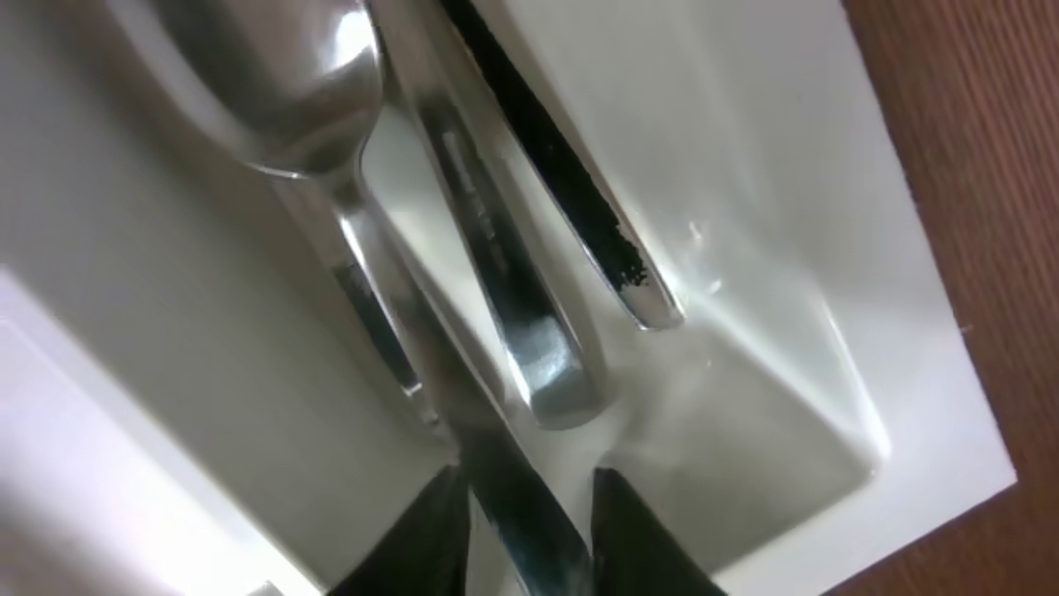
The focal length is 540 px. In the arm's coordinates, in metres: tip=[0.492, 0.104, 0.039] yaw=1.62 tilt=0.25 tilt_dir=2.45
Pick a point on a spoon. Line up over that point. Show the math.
Spoon: at (295, 124)
Going straight down, the gripper lands at: (500, 407)
Gap right in the image ≈ -0.041 m
Gap up in the image ≈ 0.064 m
Image right, in the arm's axes = (cos(yaw), sin(yaw)) = (cos(1.62), sin(1.62)) = (-0.049, 0.999)
Image up, in the arm's axes = (-sin(yaw), cos(yaw)) = (-0.999, -0.049)
Move = gap right * image right + gap up * image up = -0.041 * (-0.049, 0.999) + 0.064 * (-0.999, -0.049) = (-0.062, -0.044) m
New position = tip + move = (0.492, 0.104) + (-0.062, -0.044) = (0.430, 0.060) m
Length of the move = sqrt((-0.062)^2 + (-0.044)^2) = 0.076 m
Lined up to begin with (within 0.02 m)? 0.076 >= 0.02, so no
